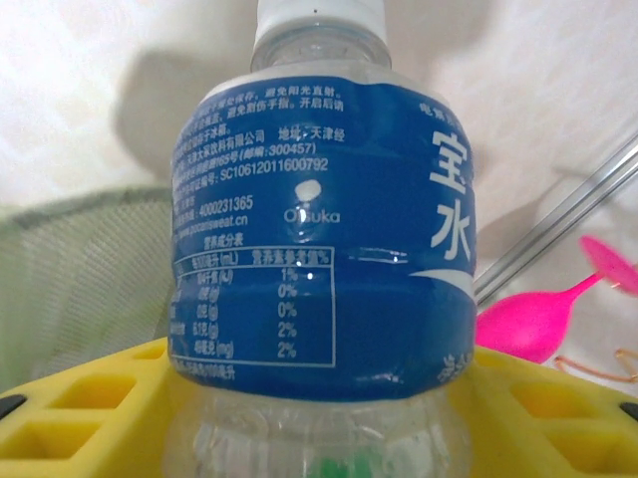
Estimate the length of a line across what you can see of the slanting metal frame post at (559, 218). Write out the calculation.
Real size ≈ 4.1 cm
Edges: (552, 211), (569, 230)
Size in the image = sqrt((569 - 552)^2 + (230 - 211)^2) = 25 px
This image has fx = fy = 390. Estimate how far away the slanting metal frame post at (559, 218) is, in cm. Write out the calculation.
Distance from the camera = focal length * real size / size in the image = 390 * 4.1 / 25 = 64.0 cm
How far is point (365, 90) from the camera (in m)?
0.068
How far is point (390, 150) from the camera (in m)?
0.066
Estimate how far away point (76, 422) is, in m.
0.060
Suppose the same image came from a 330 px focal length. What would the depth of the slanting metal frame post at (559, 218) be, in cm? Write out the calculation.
Distance from the camera = focal length * real size / size in the image = 330 * 4.1 / 25 = 54.1 cm
